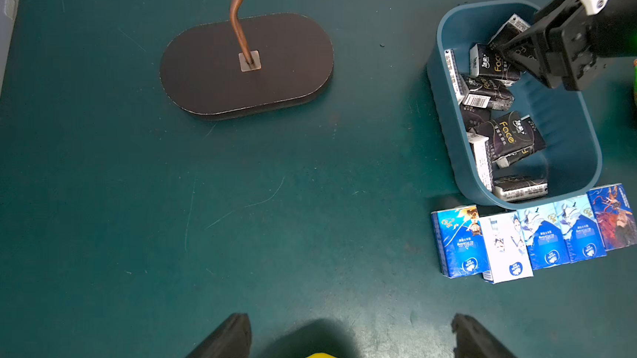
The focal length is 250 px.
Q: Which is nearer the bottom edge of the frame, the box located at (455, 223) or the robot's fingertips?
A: The robot's fingertips are nearer the bottom of the frame than the box located at (455, 223).
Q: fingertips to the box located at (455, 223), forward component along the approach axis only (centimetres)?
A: 18.6 centimetres along the approach axis.
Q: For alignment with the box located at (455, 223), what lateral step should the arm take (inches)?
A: 4.9 inches to the right, more or less.
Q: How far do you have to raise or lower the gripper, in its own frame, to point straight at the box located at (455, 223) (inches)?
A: Move 3.1 inches down.
